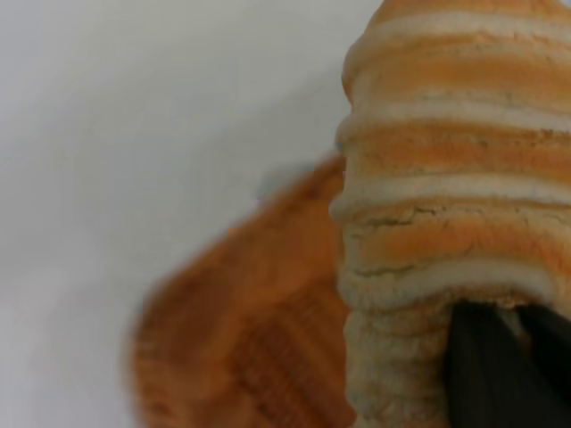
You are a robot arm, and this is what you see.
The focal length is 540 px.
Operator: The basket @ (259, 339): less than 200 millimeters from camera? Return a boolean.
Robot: False
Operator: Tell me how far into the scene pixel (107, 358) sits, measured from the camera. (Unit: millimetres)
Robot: 289
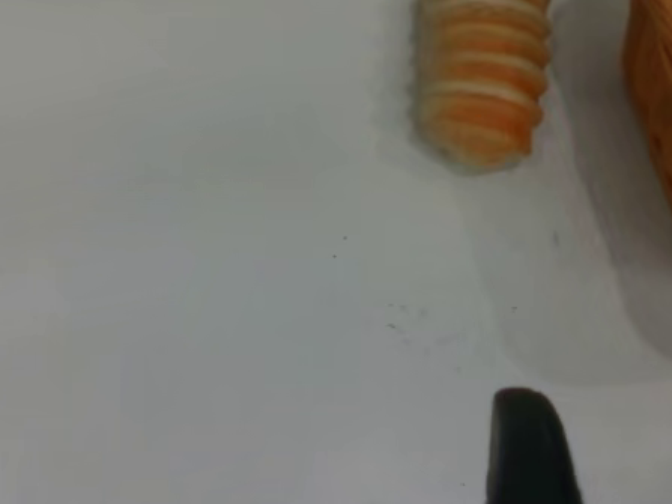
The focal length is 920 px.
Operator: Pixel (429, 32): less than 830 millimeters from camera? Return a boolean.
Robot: True
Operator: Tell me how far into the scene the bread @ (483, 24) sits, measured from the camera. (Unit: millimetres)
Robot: 425
